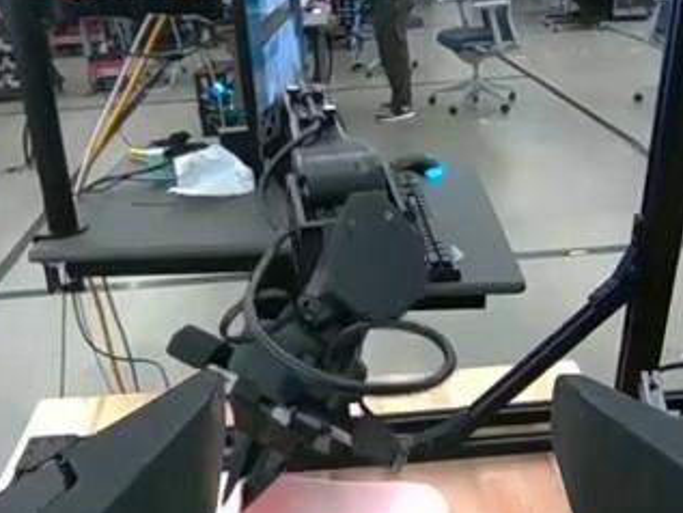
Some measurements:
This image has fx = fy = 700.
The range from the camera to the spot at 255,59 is 107.3 cm.
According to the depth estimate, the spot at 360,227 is 41.8 cm from the camera.
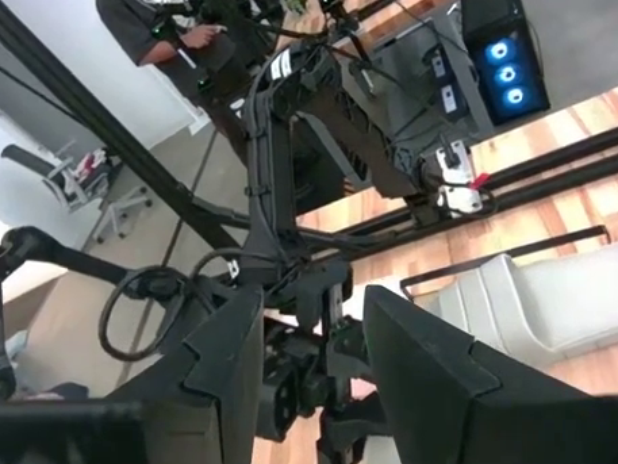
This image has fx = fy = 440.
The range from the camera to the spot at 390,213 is 84.0 cm.
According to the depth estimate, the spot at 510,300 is 38.8 cm from the camera.
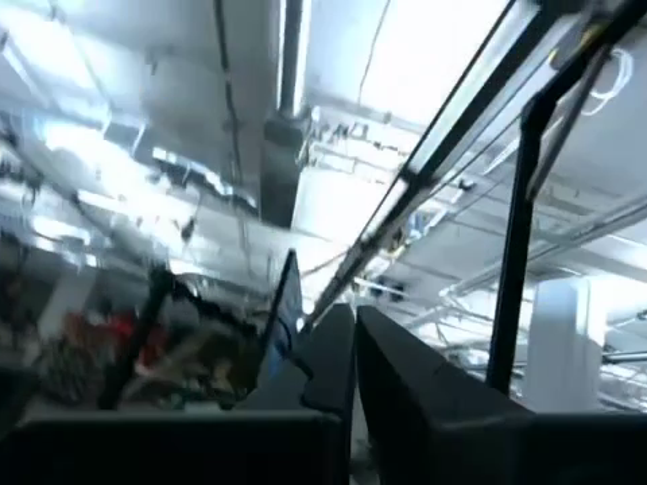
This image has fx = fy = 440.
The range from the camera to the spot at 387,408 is 7.5 cm.
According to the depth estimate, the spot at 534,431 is 3.6 cm from the camera.
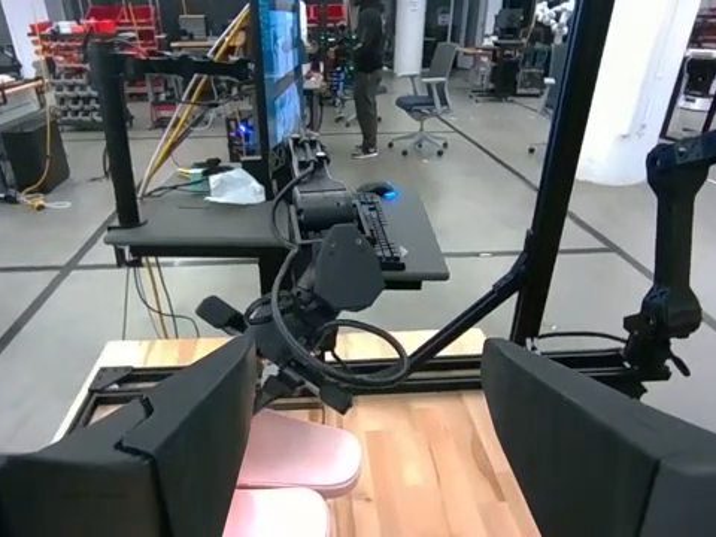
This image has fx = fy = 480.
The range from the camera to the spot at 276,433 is 59.1 cm.
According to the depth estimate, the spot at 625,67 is 376.1 cm from the camera.
